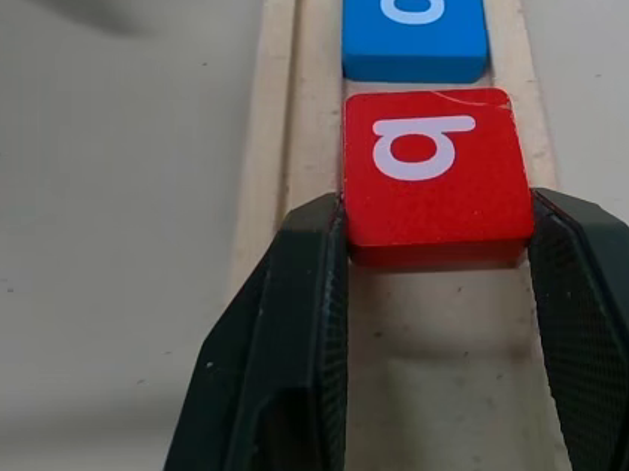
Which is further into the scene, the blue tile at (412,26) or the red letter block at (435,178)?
the blue tile
